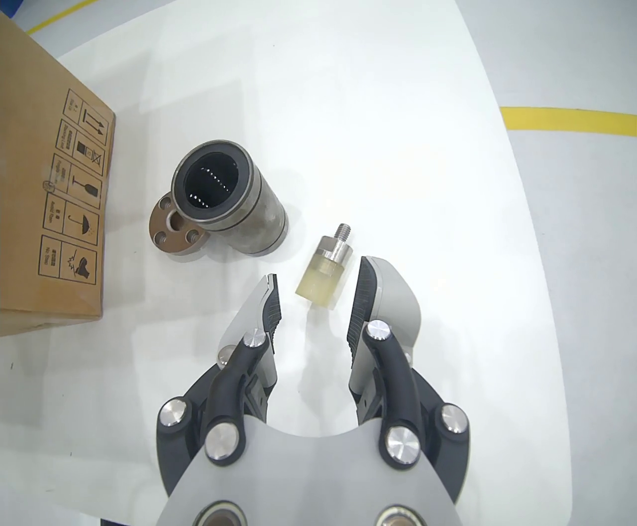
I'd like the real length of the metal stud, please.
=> I'd guess 60 millimeters.
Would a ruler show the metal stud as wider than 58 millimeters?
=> No.
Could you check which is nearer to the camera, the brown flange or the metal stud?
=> The metal stud is closer to the camera.
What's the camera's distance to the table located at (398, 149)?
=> Around 197 millimeters.
